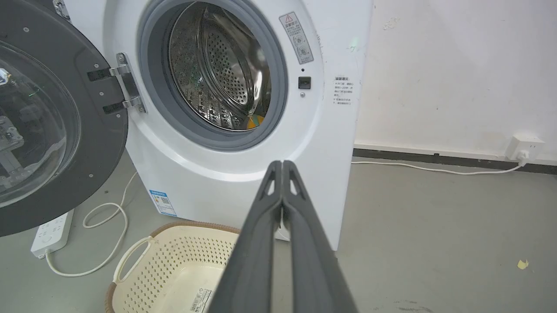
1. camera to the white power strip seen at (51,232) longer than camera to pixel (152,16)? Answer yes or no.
Yes.
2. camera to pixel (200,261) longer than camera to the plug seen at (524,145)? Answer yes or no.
No.
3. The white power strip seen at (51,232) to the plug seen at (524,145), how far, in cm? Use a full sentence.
The white power strip seen at (51,232) and the plug seen at (524,145) sit about 181.1 centimetres from each other.
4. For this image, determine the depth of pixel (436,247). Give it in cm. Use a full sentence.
Seen from the camera, pixel (436,247) lies at a depth of 64.3 centimetres.
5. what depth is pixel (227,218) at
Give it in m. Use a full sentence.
Seen from the camera, pixel (227,218) lies at a depth of 0.665 metres.
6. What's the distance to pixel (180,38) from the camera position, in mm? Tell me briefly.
The camera sees pixel (180,38) at a depth of 543 millimetres.
